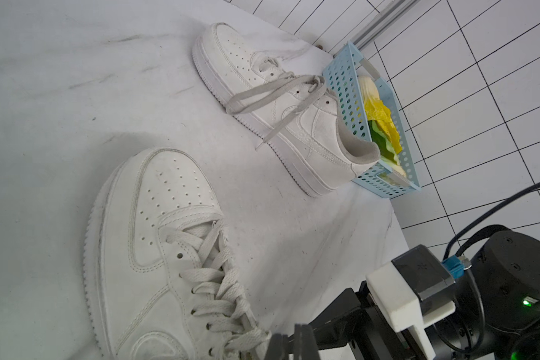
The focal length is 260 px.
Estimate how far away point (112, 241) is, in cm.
17.5
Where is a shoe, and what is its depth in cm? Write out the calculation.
Pixel: (282, 104)
Opposite edges: (209, 27), (355, 177)
Size in the image = √((355 - 209)² + (177 - 27)²) = 209 px
True size ≈ 26.1 cm
Distance from the camera = focal length · true size / size in the image = 260 · 26.1 / 209 = 32.5 cm
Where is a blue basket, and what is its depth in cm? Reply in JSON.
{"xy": [341, 76], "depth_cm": 52.7}
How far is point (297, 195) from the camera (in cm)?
39.7
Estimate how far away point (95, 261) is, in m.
0.179
